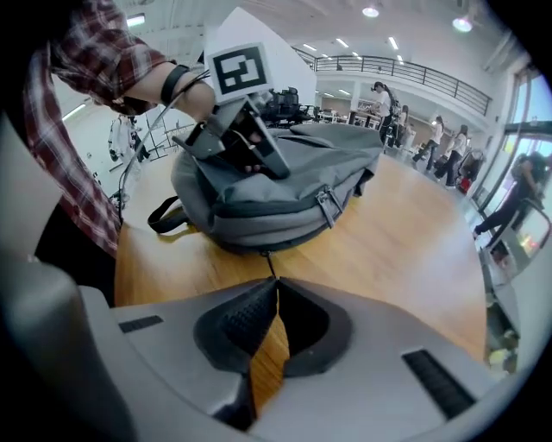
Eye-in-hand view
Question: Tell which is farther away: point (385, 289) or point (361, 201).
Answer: point (361, 201)

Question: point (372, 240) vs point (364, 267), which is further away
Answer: point (372, 240)

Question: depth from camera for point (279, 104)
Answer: 269.2 cm

